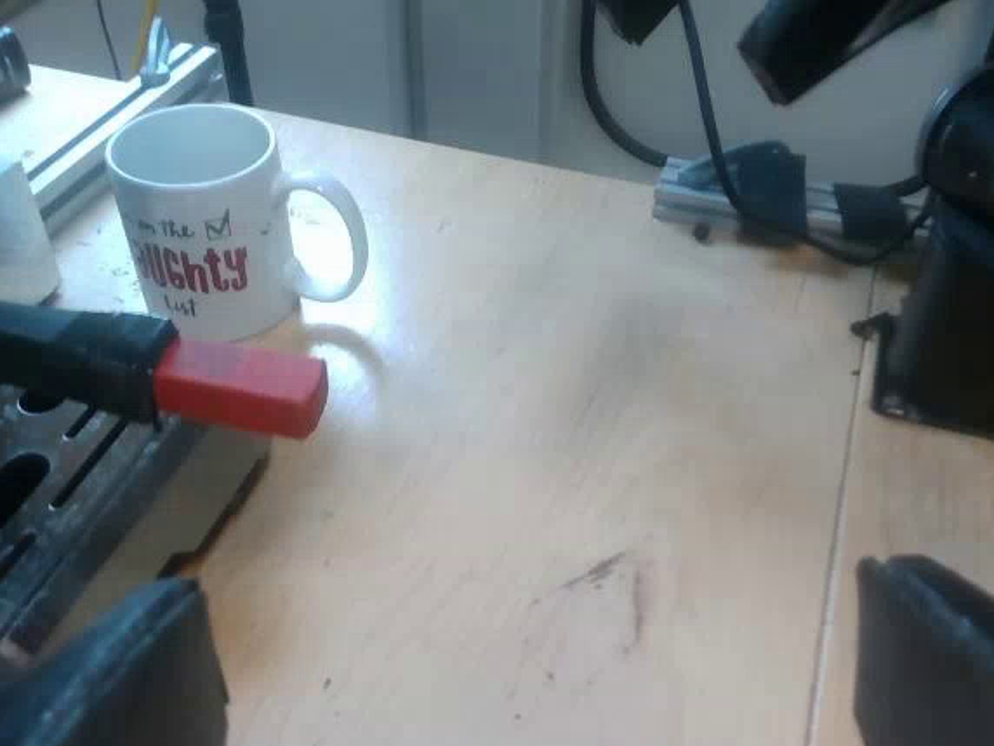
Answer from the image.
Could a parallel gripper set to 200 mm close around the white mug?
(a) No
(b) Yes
(b) Yes
